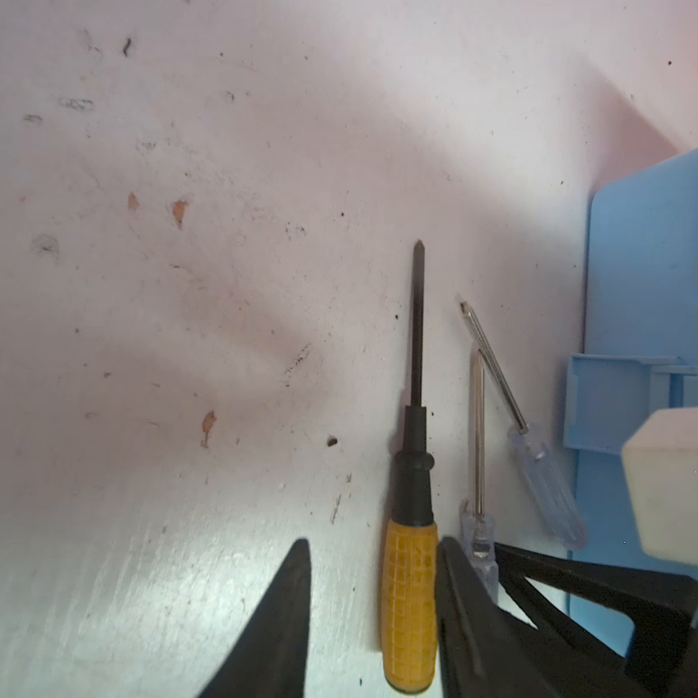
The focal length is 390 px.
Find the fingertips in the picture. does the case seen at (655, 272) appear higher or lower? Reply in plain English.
The case seen at (655, 272) is higher in the picture.
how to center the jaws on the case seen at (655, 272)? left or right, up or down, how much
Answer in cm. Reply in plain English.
Before approaching the case seen at (655, 272), the arm must first move 14.8 cm right and 2.8 cm up.
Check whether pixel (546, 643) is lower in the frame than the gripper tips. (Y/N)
Y.
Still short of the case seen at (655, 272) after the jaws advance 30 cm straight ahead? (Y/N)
N.
